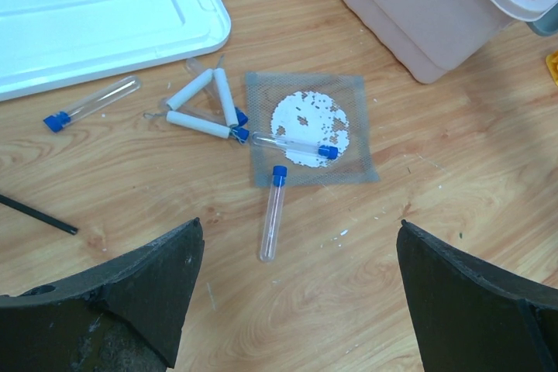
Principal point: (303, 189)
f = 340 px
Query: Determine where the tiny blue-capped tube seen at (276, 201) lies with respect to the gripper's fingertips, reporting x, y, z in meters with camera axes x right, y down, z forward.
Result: (-0.023, -0.007, 0.150)
